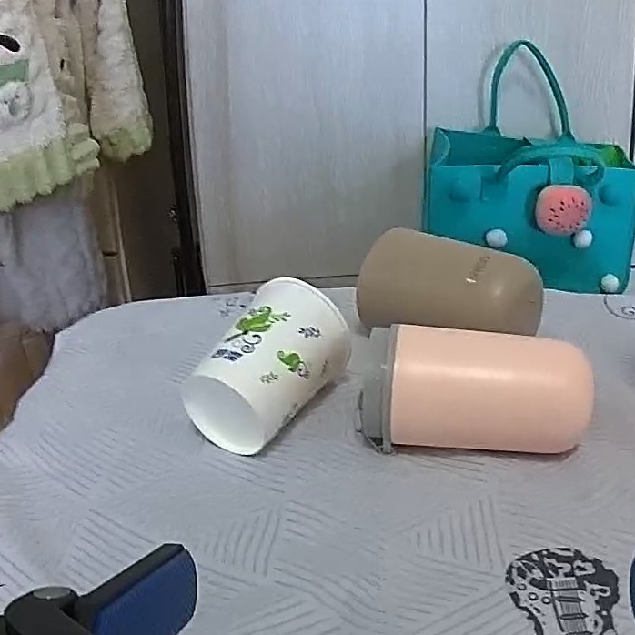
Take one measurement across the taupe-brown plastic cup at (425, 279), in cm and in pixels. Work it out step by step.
Physical span ≈ 11.6 cm
Edges: (358, 277), (542, 284)
Span in pixels = √((542 - 358)² + (284 - 277)²) = 184 px
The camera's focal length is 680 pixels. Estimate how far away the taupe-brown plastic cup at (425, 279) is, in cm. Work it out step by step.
Distance = focal length × physical span / span in pixels = 680 × 11.6 / 184 = 42.9 cm
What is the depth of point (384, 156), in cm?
97.7
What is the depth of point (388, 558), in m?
0.286
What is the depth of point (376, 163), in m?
0.981
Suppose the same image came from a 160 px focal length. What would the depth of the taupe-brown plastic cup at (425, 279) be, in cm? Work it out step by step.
Distance = focal length × physical span / span in pixels = 160 × 11.6 / 184 = 10.1 cm
